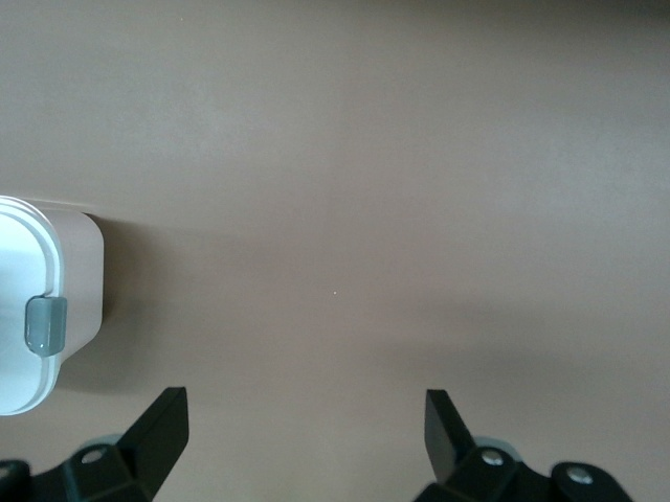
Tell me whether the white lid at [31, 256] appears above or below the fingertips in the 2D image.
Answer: Above.
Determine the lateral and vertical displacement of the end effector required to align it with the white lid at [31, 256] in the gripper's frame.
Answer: 30.8 cm left and 2.5 cm up.
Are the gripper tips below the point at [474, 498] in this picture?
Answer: No.
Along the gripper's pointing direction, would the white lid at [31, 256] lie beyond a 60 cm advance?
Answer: no
